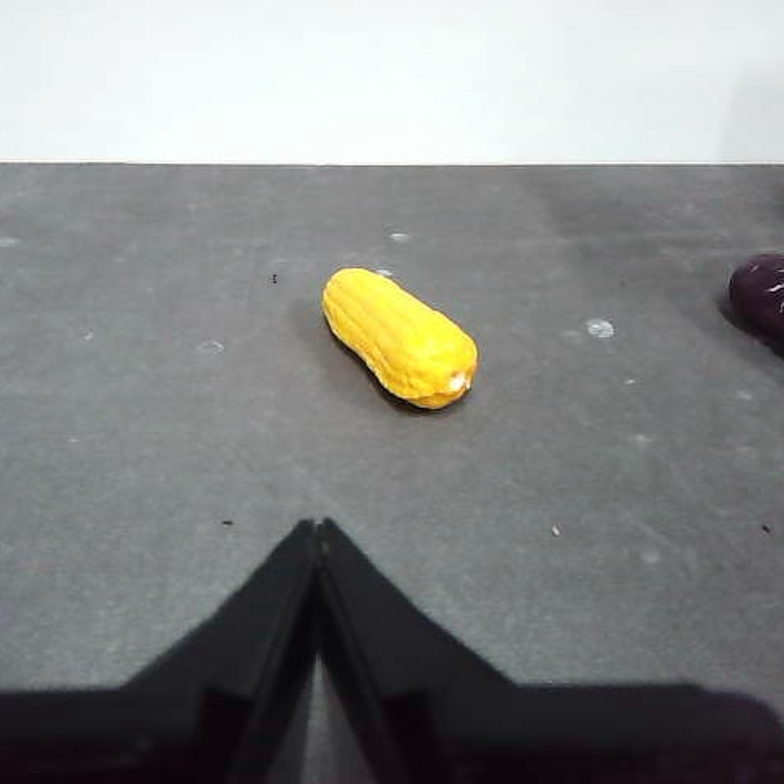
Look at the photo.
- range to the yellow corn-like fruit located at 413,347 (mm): 361
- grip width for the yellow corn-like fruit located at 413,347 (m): 0.044
